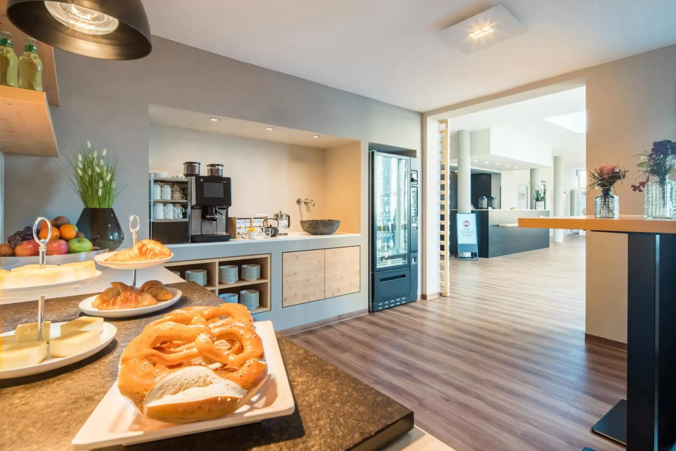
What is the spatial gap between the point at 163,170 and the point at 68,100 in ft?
3.27

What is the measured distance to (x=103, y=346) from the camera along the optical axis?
29.5 inches

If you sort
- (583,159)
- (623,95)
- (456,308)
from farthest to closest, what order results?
(583,159) → (456,308) → (623,95)

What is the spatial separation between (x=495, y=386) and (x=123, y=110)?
334 centimetres

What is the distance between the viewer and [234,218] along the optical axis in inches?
135

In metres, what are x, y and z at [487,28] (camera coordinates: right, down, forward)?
(1.06, -1.39, 2.40)

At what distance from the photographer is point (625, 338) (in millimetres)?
3008

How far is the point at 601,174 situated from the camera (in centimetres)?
189

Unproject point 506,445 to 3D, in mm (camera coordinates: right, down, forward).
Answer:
(883, 1152, 1785)

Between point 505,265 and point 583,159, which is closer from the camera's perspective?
point 505,265

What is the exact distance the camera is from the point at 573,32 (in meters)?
2.54

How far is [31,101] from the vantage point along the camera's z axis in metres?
1.04

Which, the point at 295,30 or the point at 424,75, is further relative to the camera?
the point at 424,75

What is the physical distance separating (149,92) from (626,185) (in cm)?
401

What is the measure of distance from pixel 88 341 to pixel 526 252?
420 inches

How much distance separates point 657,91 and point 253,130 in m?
3.57

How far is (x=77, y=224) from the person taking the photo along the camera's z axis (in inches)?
82.0

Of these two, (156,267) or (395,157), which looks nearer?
(156,267)

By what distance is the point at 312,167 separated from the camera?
441 cm

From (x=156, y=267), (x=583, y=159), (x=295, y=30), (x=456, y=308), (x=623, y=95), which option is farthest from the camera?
(x=583, y=159)

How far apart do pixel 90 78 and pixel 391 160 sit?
3098mm

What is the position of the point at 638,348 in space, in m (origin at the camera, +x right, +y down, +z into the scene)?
(1.22, 0.50, 1.38)

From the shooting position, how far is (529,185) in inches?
492
